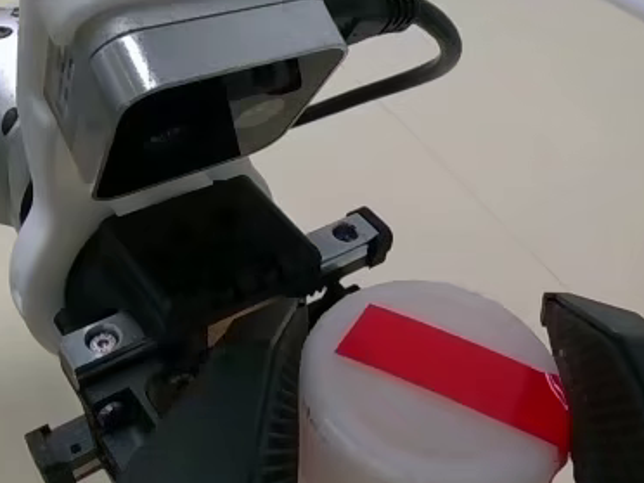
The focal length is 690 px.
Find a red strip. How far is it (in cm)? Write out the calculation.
Position in the image: (386, 340)
Endpoints: (354, 324), (568, 418)
Apparent size = sqrt((568 - 354)**2 + (418 - 324)**2) = 234 px
Actual size ~ 3.1 cm
Distance = focal length * actual size / apparent size = 690 * 3.1 / 234 = 9.1 cm
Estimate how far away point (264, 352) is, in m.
0.079
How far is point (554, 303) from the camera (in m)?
0.095
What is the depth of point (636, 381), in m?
0.071
